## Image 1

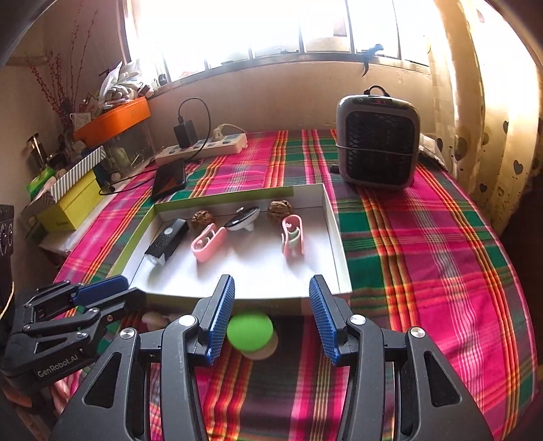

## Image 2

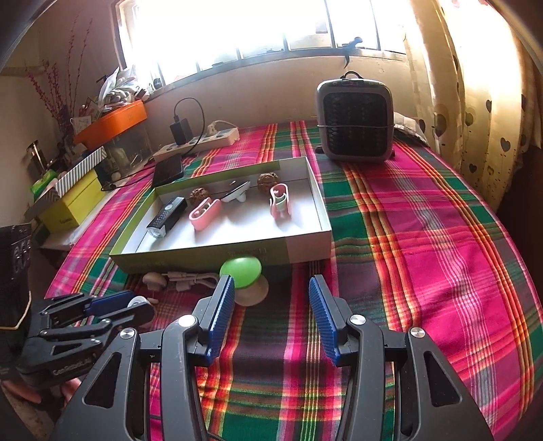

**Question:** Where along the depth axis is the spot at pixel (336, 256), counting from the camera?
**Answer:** It's 18.5 centimeters away.

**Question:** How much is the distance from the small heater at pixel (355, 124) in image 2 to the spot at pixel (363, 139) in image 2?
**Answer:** roughly 2.6 centimeters

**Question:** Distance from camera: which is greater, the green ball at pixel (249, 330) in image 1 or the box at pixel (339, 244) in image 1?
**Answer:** That would be the box.

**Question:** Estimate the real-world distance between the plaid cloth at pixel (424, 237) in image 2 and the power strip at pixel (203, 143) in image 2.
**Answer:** My estimate is 50.1 centimeters.

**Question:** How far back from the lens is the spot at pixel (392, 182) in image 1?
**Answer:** Depth: 25.3 centimeters.

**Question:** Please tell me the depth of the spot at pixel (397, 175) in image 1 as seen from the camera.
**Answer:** Depth: 24.3 centimeters.

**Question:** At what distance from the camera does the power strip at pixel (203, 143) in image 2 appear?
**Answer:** Somewhere near 47.9 centimeters.

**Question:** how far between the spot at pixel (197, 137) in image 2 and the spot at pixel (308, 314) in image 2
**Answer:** Roughly 55.0 centimeters.

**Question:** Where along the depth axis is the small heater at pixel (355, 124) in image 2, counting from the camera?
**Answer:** 26.0 centimeters or so.

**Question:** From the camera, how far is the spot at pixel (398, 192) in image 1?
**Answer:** Maybe 26.7 centimeters.

